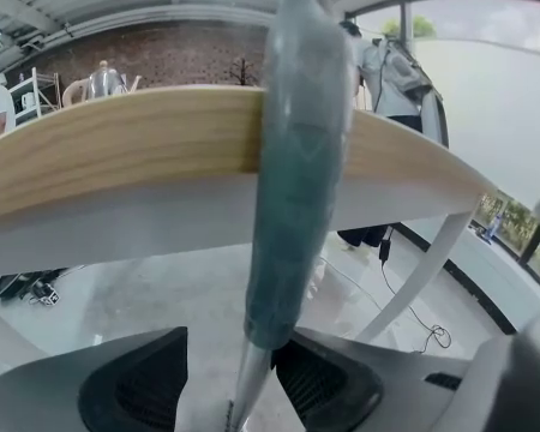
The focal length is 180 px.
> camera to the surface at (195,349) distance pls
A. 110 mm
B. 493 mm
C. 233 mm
B
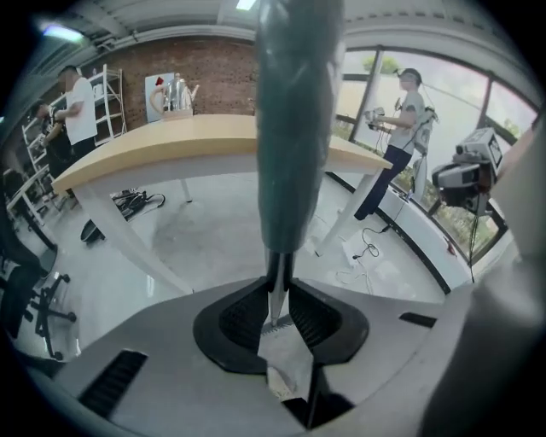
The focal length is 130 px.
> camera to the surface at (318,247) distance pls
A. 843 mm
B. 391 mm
A
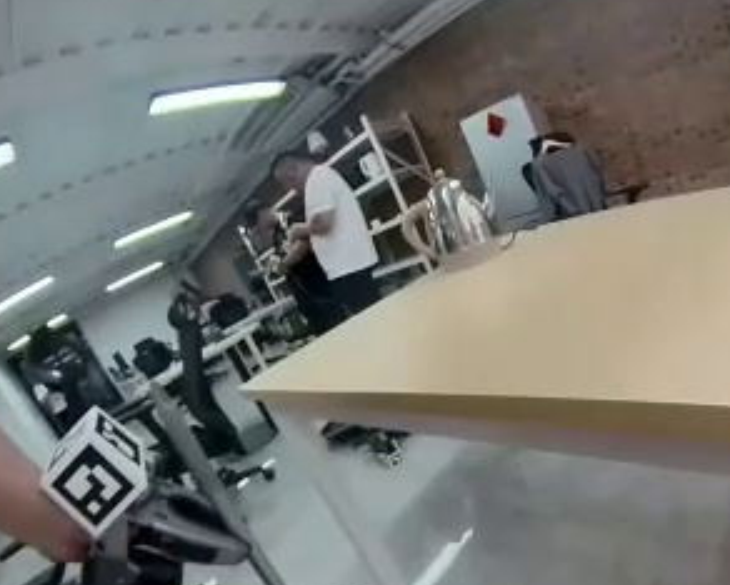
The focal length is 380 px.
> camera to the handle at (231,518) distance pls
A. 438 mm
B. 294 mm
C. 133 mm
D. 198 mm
B
